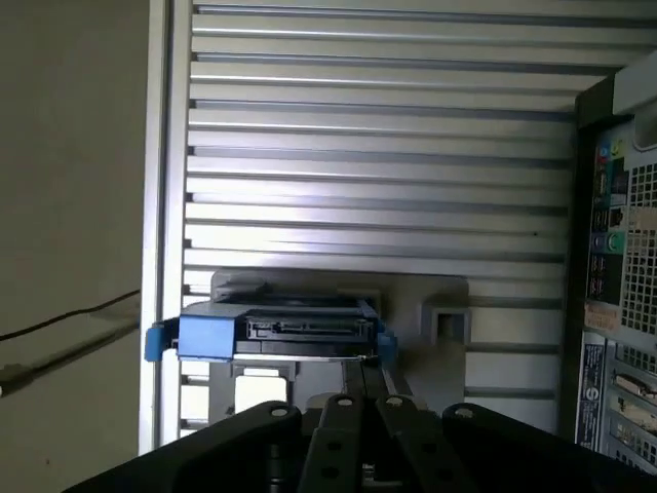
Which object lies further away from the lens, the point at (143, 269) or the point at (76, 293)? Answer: That's the point at (76, 293).
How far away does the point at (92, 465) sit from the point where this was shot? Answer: 1.169 m, roughly.
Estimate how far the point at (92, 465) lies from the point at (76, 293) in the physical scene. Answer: Estimated: 0.505 m.
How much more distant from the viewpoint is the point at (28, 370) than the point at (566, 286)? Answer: The point at (28, 370) is 0.832 m farther back.
